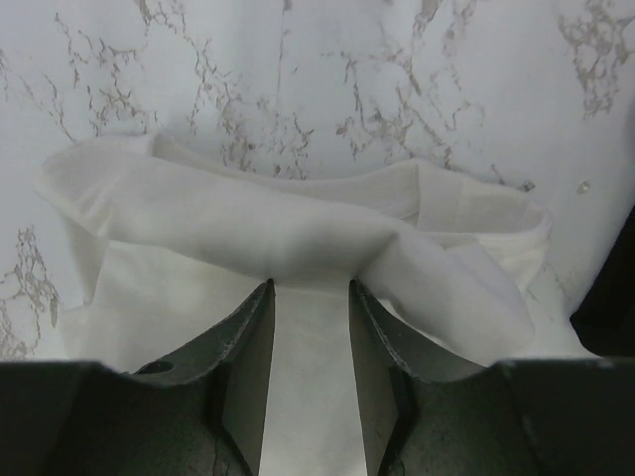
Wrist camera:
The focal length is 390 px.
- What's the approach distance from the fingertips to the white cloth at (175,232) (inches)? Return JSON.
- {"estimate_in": 1.4}
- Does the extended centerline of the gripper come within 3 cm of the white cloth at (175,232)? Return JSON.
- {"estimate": false}
